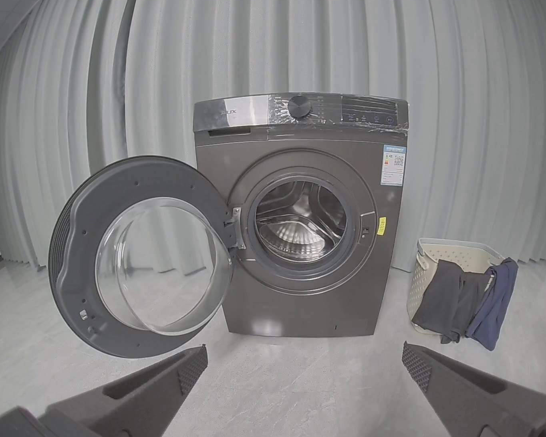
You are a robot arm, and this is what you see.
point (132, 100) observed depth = 99.1 cm
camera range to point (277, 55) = 88.0 cm
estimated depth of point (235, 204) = 62.0 cm
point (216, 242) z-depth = 48.3 cm
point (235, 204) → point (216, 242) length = 16.9 cm
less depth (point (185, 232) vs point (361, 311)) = Point (185, 232)
